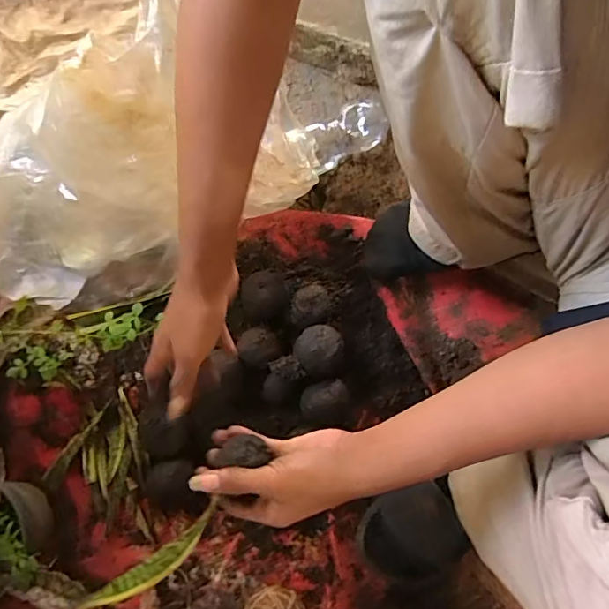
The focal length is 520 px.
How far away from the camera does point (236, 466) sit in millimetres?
399

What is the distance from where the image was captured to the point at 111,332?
1.927 feet

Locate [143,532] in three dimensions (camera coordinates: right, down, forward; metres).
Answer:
(-0.195, 0.277, 0.629)

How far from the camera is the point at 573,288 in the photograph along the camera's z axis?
46.7 centimetres

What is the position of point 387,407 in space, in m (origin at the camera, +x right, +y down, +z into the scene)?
(0.103, 0.127, 0.637)

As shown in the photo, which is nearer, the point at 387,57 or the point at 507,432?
the point at 387,57

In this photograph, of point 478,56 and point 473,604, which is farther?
point 473,604

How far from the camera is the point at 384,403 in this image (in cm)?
63.7

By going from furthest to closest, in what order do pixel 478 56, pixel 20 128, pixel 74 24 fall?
1. pixel 74 24
2. pixel 20 128
3. pixel 478 56

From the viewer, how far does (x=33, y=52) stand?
0.74 meters

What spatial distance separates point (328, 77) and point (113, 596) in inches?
26.01

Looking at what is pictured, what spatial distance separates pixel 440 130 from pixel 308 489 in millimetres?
268

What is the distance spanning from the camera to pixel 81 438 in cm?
63.4

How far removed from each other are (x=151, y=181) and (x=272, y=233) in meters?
0.23

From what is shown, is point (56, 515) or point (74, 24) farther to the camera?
point (74, 24)

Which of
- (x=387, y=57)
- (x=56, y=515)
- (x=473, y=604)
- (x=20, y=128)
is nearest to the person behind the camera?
(x=387, y=57)

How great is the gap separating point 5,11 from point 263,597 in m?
0.86

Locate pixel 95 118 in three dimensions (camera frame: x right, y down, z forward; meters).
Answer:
(-0.173, -0.154, 0.433)

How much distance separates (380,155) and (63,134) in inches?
16.24

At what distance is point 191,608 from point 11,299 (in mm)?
435

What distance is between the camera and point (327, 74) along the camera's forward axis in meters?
0.73

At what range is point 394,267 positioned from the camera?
2.009ft

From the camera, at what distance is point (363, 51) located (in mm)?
661
